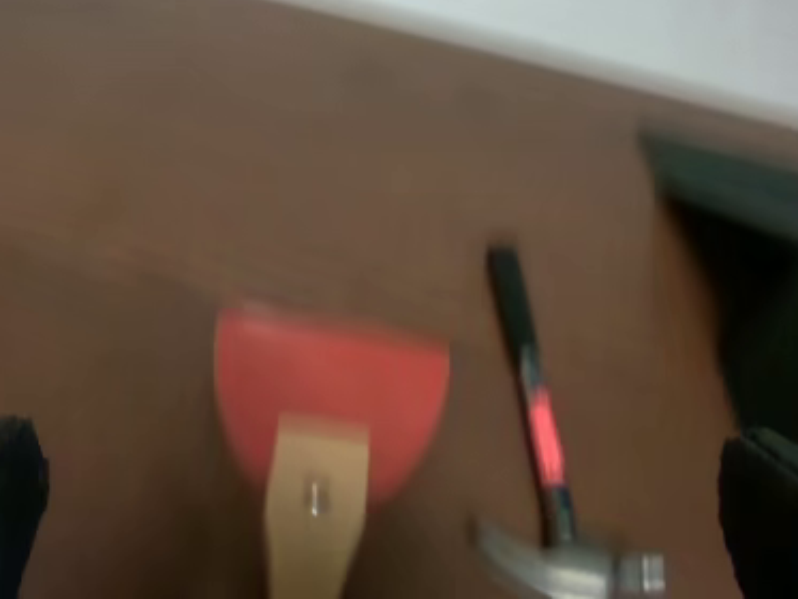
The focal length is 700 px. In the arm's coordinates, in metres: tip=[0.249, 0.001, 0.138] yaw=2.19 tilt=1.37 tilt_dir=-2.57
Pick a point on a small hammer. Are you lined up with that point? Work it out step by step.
Small hammer: pixel (520, 563)
Spot straight below the gripper: below the picture
Error right in the picture ≈ 0.085 m
Error up in the picture ≈ 0.064 m
Picture right, in the arm's axes = (cos(yaw), sin(yaw)) = (cos(2.19), sin(2.19)) = (-0.580, 0.814)
Picture up, in the arm's axes = (-sin(yaw), cos(yaw)) = (-0.814, -0.580)
Move = error right × picture right + error up × picture up = 0.085 × (-0.580, 0.814) + 0.064 × (-0.814, -0.580) = (-0.101, 0.032) m
New position = tip + move = (0.249, 0.001) + (-0.101, 0.032) = (0.148, 0.033) m
Distance to move = √((-0.101)² + 0.032²) = 0.106 m
Lined up (within 0.02 m)? 0.106 ≥ 0.02, so no
